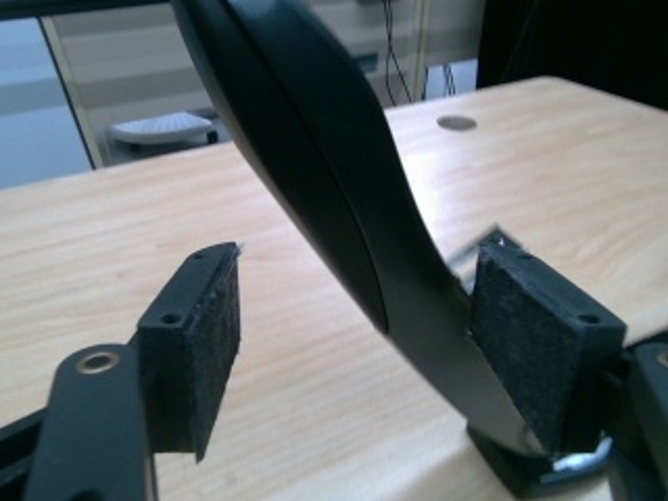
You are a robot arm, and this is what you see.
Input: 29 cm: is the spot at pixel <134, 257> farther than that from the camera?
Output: Yes
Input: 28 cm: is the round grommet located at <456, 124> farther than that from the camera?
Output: Yes
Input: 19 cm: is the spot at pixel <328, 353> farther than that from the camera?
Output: Yes
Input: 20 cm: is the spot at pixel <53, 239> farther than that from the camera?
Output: Yes
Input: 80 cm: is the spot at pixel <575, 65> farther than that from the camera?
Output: Yes
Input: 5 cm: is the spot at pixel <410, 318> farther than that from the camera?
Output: Yes
